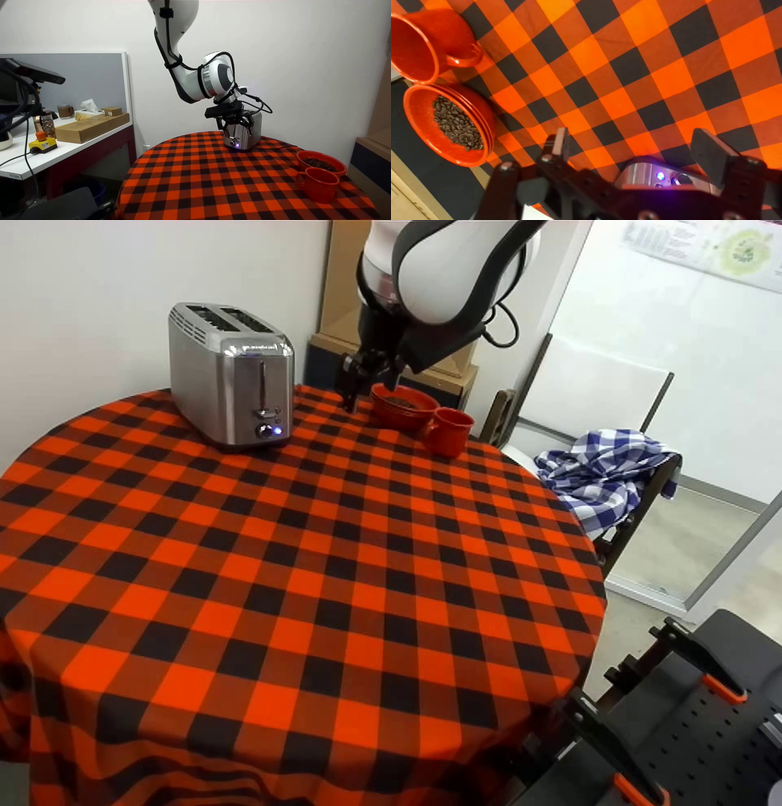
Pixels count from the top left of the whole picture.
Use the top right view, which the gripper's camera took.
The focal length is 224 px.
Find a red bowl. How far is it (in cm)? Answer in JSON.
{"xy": [413, 112], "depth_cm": 38.8}
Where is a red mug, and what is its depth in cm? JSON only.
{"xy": [451, 36], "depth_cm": 29.8}
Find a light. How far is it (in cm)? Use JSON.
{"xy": [660, 175], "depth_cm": 31.6}
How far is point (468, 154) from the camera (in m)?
0.420
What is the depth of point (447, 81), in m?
0.397
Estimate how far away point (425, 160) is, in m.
0.711
